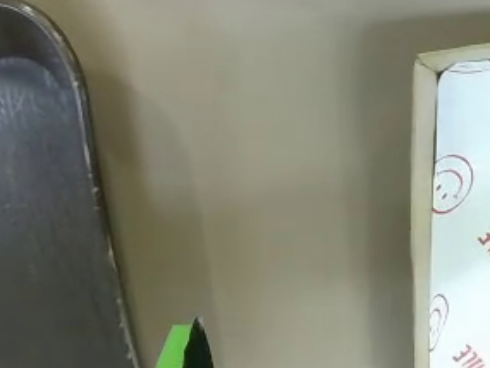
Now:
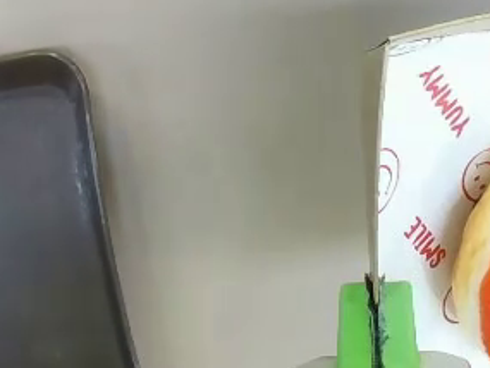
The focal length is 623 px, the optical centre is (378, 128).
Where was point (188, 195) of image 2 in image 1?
[305, 292]
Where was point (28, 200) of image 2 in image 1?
out of view
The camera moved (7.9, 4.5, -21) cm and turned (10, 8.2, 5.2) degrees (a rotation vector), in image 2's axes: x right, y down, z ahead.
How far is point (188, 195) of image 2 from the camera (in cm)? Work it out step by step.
Match in image 1: (305, 292)
Lens distortion: too large to triangulate
Depth by eye ~ 38.7 cm
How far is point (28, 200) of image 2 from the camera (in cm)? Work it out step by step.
Match in image 1: out of view, so can't triangulate
Depth by eye ~ 36.5 cm
